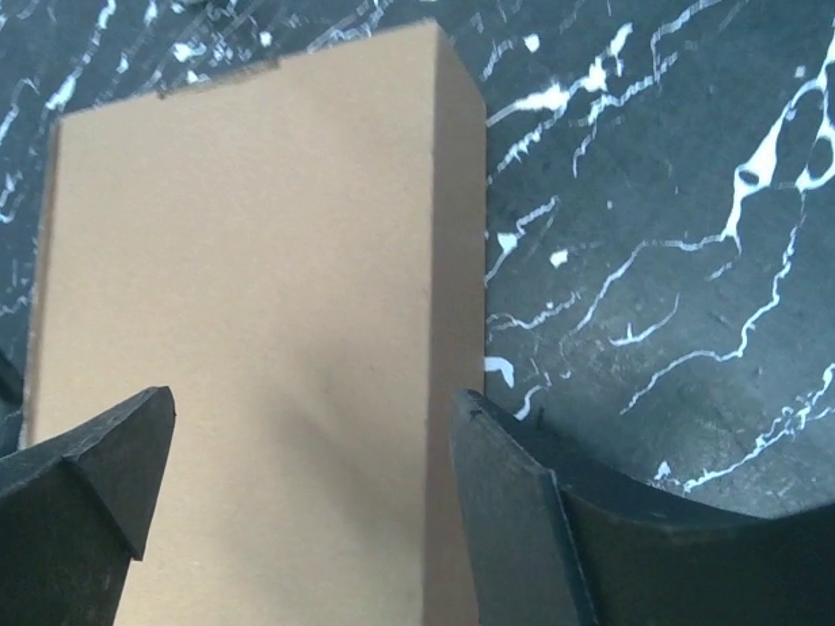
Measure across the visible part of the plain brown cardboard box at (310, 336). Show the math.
True size ≈ 19.5 cm
Edges: (33, 336), (483, 336)
Apparent size = 483 - 33 = 450 px
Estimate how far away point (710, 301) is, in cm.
20.0
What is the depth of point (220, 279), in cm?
22.0
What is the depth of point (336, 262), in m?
0.20
